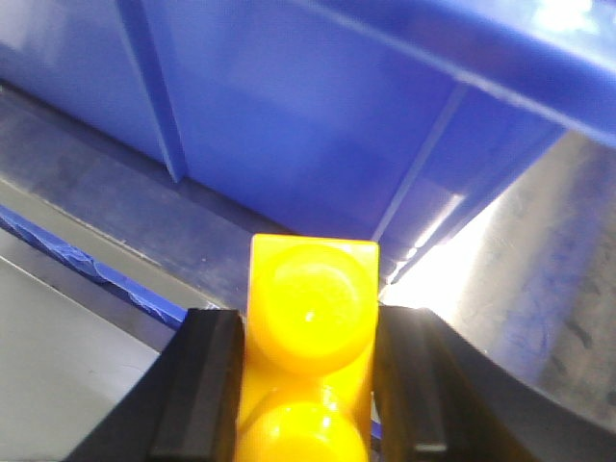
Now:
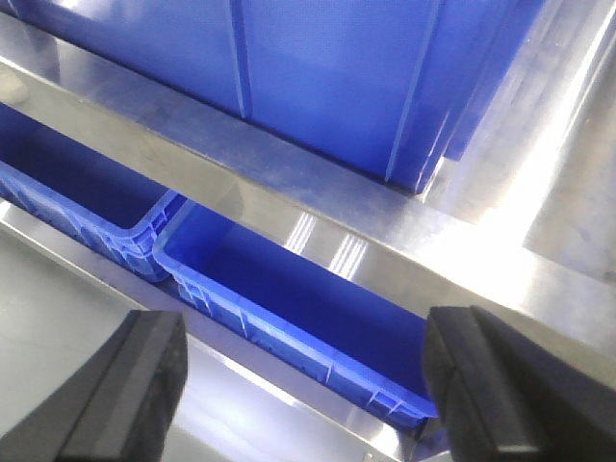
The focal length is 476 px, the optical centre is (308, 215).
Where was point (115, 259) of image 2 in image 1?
[57, 257]
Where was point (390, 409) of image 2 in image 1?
hidden
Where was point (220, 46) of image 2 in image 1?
[138, 104]
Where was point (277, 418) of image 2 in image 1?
hidden
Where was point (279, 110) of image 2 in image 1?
[220, 182]
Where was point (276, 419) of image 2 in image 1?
hidden
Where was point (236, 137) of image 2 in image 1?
[164, 214]
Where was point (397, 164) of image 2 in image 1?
hidden
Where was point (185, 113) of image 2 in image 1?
[98, 177]
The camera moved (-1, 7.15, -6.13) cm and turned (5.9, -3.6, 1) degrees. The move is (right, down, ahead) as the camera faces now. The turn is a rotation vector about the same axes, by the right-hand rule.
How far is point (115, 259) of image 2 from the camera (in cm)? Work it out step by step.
Match in image 1: (57, 257)
Lens distortion: small
Corrected for the turn = (57, 257) rotated by (-5.9, 3.6, -1) degrees = (92, 309)
Disparity in y = 309 − 259 = 50 px
Pixels from centre = 309 − 215 = 94 px
Depth = (focal length × move down − pixels from centre × move ahead) / disparity = (476 × 7.15 − 94 × (-6.13)) / 50 = (3403.4 − (-576.22)) / 50 = 3979.62 / 50 = 79.6 cm
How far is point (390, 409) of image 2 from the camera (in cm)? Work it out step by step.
Match in image 1: hidden, so can't triangulate
Depth by eye ≈ 59.3 cm
